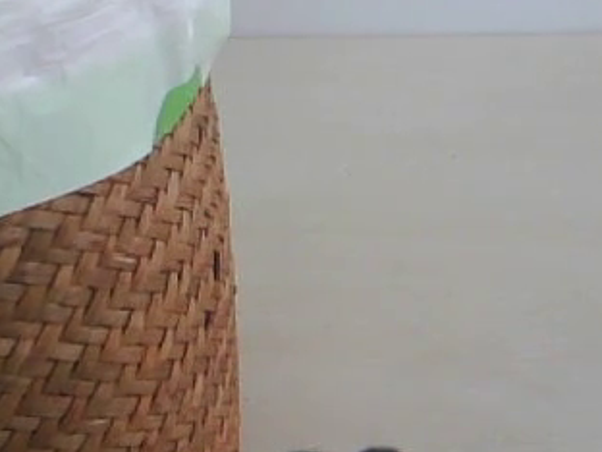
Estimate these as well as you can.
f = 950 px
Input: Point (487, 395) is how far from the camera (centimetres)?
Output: 36.2 centimetres, roughly.
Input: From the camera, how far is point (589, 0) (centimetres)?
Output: Depth: 62.3 centimetres.
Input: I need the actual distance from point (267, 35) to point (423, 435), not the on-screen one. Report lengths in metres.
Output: roughly 0.413 metres
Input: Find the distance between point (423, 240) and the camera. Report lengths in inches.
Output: Estimated at 17.9 inches.
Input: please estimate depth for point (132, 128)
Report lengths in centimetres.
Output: Point (132, 128) sits about 21.2 centimetres away.
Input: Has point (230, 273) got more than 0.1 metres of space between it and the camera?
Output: Yes
